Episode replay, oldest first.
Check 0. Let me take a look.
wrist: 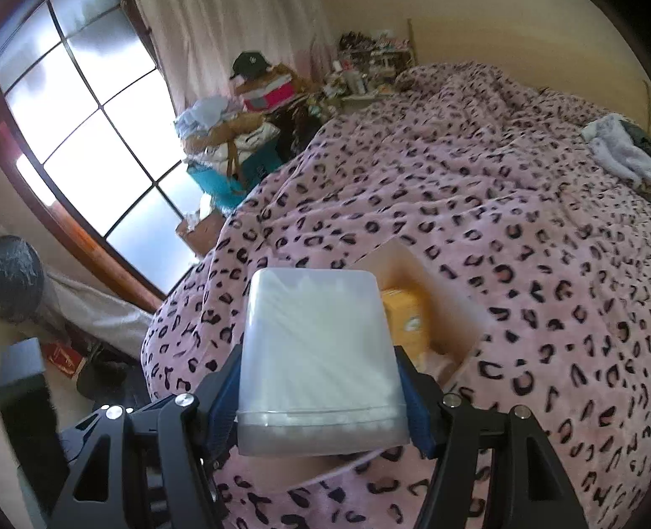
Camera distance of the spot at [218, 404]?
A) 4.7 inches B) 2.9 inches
B
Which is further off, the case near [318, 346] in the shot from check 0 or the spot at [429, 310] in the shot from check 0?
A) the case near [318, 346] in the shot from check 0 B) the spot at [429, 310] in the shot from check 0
B
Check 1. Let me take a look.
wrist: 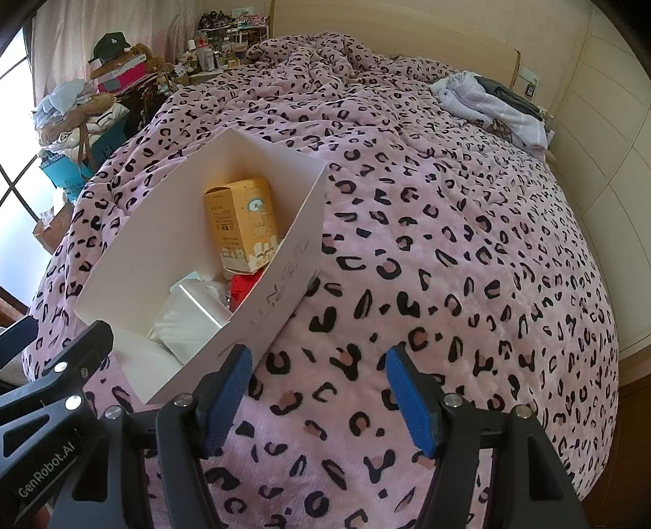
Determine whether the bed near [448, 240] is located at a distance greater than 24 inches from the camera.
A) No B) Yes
A
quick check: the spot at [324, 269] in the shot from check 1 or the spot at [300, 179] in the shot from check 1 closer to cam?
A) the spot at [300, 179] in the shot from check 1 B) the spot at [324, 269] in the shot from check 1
A
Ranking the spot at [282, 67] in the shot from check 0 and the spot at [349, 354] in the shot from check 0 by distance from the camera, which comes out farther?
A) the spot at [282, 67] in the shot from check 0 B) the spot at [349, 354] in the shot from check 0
A
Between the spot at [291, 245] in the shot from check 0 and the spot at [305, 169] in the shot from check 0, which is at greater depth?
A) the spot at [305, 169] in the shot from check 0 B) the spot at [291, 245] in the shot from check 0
A
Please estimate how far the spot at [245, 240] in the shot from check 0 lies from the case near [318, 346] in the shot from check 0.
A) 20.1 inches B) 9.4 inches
A
